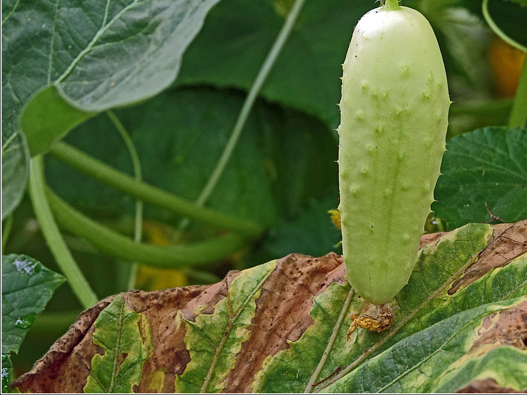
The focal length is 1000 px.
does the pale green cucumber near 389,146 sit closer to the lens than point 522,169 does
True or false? True
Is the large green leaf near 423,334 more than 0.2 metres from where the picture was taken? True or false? True
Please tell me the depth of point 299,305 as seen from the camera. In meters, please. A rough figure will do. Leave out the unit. 0.39
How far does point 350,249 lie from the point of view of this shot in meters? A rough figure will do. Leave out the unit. 0.35
